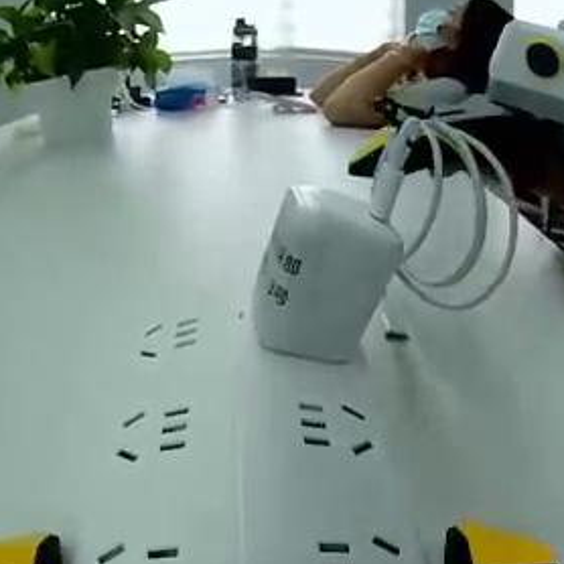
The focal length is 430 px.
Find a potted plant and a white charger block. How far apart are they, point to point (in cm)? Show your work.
Potted plant: pixel (84, 31), depth ≈ 52.3 cm
White charger block: pixel (331, 260), depth ≈ 13.0 cm
Offset across the image ≈ 54.7 cm
Depth offset = 52.3 - 13.0 = 39.3 cm
Straight-line distance = sqrt(offset across the image^2 + depth offset^2) = sqrt(54.7^2 + 39.3^2) = 67.4 cm
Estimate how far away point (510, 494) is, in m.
0.13
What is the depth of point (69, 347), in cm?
19.8
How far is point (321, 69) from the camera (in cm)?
177.7
